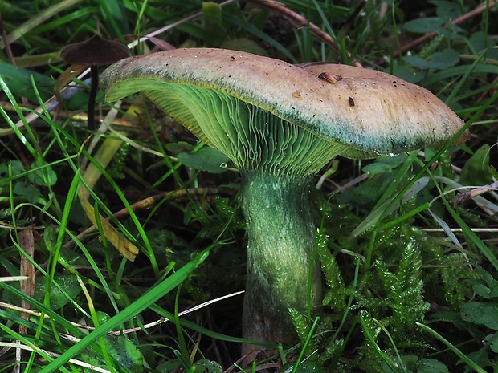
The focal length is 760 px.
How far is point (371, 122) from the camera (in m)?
0.14
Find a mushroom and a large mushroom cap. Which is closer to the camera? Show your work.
Mushroom: pixel (282, 147), depth ≈ 16.2 cm
Large mushroom cap: pixel (294, 96), depth ≈ 13.9 cm
Compare the depths: 13.9 < 16.2
Closer to the camera: large mushroom cap
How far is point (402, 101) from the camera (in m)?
0.15
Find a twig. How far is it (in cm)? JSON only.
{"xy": [149, 204], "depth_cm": 20.1}
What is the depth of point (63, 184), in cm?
21.4
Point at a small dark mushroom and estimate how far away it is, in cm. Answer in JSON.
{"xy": [94, 59], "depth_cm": 18.5}
